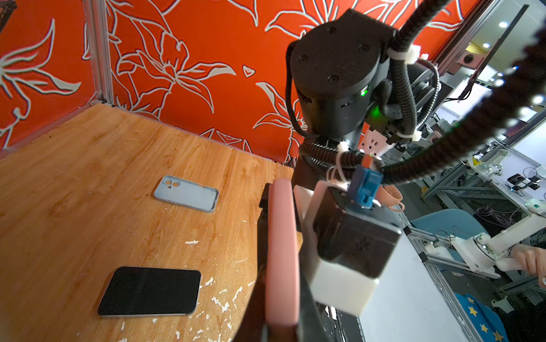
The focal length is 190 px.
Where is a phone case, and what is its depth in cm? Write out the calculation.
Location: (179, 191)
Edges: (158, 185), (216, 201)
Span in the image = sqrt((216 - 158)**2 + (201 - 185)**2) = 60 px
True span ~ 15.2 cm
Depth = focal length * true span / span in the image = 190 * 15.2 / 60 = 48.1 cm
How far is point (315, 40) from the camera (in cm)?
13.5
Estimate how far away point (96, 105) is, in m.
0.603
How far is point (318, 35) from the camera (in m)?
0.136
